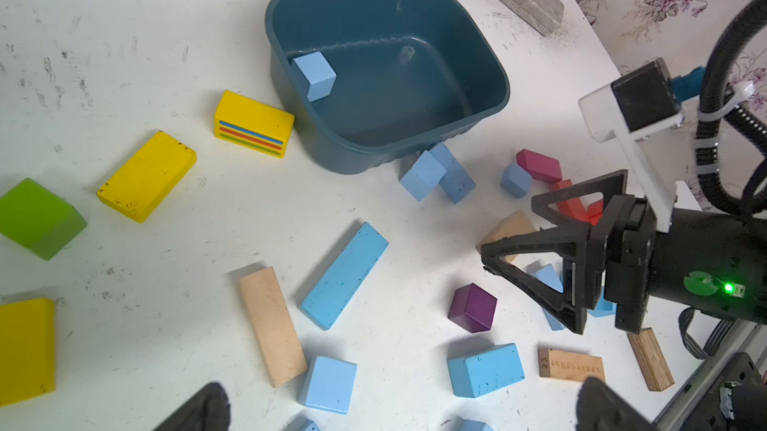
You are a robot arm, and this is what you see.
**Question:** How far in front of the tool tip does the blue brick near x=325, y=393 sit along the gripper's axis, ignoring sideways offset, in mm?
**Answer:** approximately 93 millimeters

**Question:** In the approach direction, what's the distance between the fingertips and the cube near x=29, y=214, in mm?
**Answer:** approximately 116 millimeters

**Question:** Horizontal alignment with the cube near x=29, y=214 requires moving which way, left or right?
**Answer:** left

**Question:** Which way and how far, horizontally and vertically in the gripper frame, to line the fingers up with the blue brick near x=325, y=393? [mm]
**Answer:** 53 millimeters left, 128 millimeters down

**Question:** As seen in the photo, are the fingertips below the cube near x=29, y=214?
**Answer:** yes

